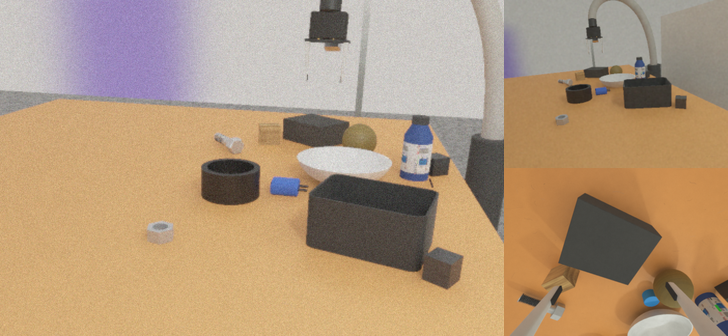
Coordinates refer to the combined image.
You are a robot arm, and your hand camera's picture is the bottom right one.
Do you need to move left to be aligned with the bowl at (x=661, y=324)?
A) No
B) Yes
A

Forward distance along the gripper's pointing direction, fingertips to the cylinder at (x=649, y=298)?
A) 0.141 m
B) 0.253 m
A

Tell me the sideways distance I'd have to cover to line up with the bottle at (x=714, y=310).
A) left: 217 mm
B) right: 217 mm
B

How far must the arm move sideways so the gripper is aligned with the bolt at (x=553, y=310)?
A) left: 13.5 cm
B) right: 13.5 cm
A

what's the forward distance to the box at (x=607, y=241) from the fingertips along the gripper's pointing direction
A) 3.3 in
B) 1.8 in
A

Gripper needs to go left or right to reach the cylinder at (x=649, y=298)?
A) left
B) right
B

